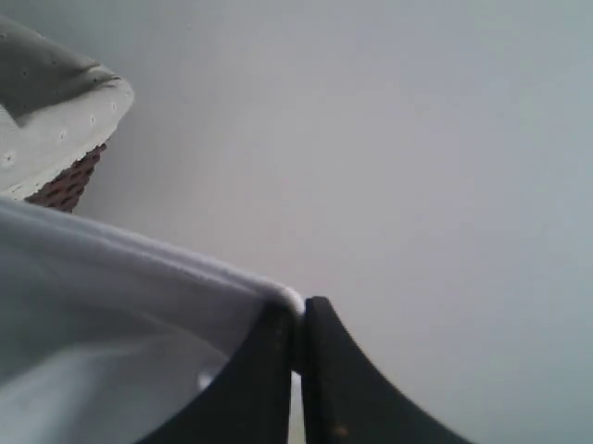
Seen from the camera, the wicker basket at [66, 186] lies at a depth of 15.7 in.
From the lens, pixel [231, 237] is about 23.6 in away.
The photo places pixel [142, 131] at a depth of 21.9 in.
